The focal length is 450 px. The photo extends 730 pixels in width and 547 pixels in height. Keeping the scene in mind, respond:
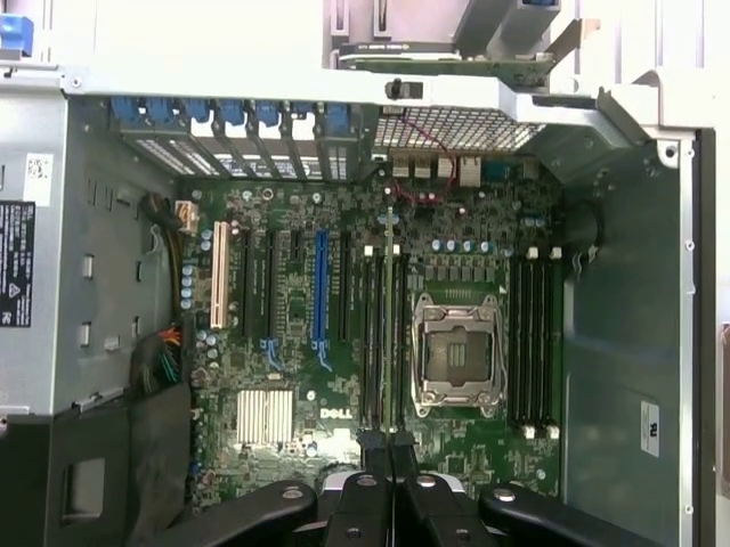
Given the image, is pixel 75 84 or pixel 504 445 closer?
pixel 75 84

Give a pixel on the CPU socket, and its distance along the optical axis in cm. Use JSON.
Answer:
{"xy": [456, 352], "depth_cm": 37.5}

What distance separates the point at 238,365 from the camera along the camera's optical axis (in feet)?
1.216

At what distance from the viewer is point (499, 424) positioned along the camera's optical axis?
37.7 cm

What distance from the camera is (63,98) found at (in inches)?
8.98

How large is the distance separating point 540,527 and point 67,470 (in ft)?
0.813

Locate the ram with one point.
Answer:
[390,319]

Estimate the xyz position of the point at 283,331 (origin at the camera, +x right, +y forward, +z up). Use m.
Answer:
(-0.067, 0.373, -0.043)

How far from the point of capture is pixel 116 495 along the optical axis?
0.810 feet

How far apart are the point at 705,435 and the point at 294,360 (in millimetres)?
275

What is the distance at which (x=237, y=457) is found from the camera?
0.368 metres

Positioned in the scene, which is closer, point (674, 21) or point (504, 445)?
point (504, 445)

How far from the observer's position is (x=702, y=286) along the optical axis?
0.235 metres

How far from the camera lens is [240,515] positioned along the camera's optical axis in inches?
3.25

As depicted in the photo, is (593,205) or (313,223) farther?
(313,223)

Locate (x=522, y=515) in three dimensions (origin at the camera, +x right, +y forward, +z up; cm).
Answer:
(3.1, 8.6, -4.6)

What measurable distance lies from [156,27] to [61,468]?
1.194 ft

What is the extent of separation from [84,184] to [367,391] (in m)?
0.249

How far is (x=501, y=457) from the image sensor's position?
377mm
